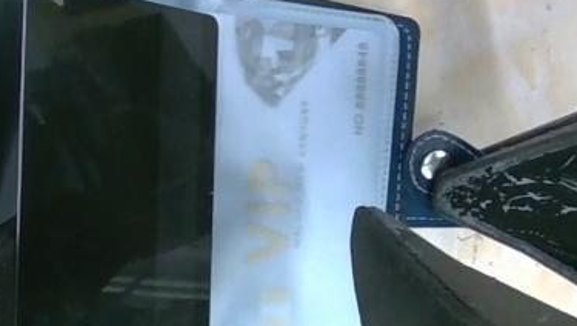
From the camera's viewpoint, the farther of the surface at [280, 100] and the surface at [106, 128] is the surface at [280, 100].
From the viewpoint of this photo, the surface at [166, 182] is 158 millimeters away.
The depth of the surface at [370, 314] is 137 millimeters.
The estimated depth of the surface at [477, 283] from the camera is 105 millimeters.
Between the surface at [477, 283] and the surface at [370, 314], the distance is 36 millimeters.
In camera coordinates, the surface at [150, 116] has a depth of 153 millimeters.
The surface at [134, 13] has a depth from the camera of 146 millimeters.
